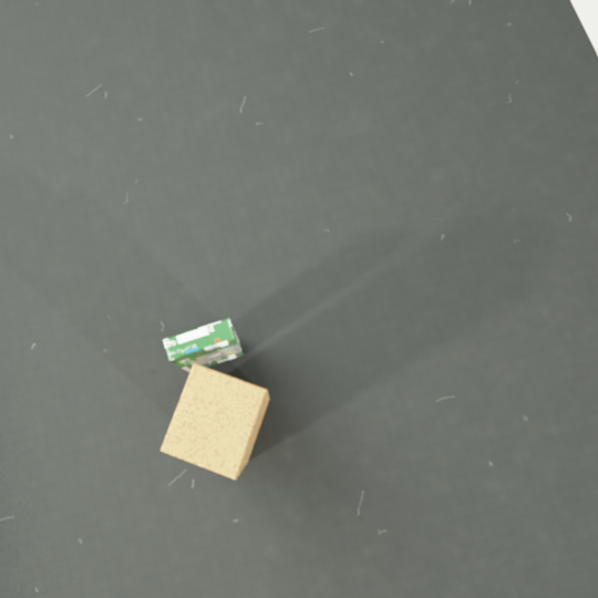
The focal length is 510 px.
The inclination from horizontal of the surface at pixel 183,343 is 0°.
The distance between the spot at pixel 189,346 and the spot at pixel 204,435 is 65 mm.
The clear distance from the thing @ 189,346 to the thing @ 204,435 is 12 mm.
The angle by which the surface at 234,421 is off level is 0°.
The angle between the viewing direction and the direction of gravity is 14°.
